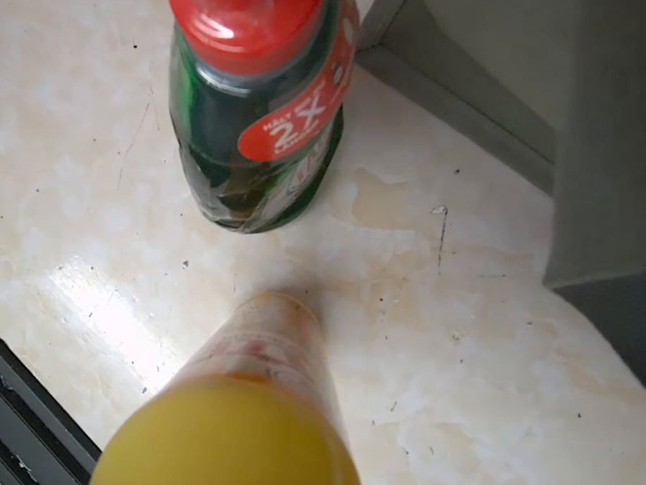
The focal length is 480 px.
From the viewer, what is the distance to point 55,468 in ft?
0.891

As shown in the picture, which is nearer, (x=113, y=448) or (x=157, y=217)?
(x=113, y=448)

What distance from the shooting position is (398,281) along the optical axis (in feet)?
0.935

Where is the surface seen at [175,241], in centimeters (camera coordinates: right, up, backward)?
(-9.0, 0.1, -27.9)

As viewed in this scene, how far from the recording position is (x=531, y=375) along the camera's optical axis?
0.288 m

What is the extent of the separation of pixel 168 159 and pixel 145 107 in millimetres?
33

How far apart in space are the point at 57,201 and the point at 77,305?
0.063 meters

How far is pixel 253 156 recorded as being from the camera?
5.14 inches

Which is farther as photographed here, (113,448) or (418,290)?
(418,290)

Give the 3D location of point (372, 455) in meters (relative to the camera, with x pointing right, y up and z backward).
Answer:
(0.025, -0.113, -0.284)

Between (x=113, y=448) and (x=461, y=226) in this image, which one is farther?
(x=461, y=226)

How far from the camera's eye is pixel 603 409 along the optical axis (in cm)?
28.9

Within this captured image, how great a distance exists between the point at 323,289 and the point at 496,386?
0.103 meters

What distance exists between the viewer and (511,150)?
0.940 ft

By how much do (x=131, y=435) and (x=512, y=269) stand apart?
245 millimetres

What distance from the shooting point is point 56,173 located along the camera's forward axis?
0.906 ft

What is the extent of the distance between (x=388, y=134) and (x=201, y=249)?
122mm

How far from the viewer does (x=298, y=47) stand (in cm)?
10.1

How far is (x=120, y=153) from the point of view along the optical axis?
278 millimetres

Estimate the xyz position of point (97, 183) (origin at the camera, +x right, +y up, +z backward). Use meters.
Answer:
(-0.140, 0.035, -0.277)

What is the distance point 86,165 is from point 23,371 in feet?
0.438
